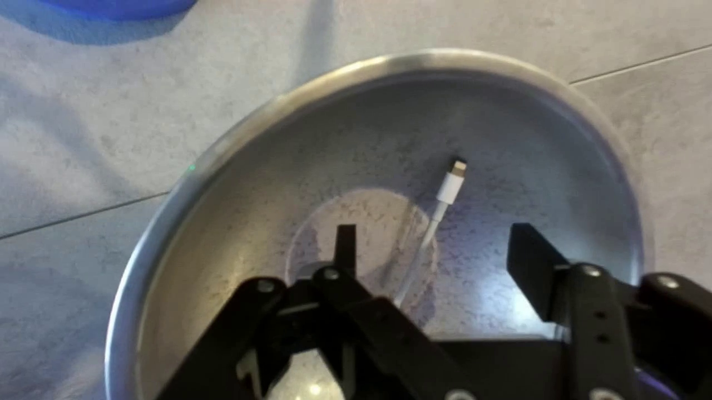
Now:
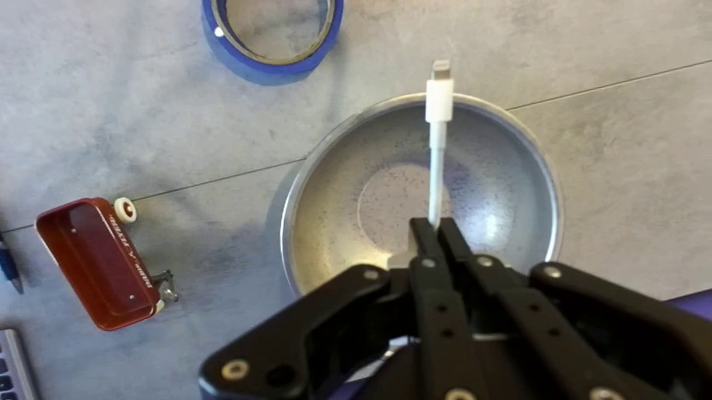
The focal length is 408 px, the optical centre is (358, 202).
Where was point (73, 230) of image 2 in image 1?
out of view
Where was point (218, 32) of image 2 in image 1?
out of view
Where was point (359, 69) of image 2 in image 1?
[277, 18]
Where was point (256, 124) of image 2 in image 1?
[68, 124]
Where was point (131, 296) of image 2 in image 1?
out of view
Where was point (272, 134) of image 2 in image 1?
[107, 144]
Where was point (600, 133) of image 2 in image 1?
[640, 131]
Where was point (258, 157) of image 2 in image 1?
[82, 190]
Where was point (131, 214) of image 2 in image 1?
out of view
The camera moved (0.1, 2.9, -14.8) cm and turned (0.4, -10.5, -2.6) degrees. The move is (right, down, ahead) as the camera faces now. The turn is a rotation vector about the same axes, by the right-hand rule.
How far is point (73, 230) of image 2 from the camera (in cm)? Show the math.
Match in image 1: out of view, so can't triangulate
Depth ≈ 30.8 cm
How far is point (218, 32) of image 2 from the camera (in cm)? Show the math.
Match in image 1: out of view, so can't triangulate
Depth ≈ 28.3 cm
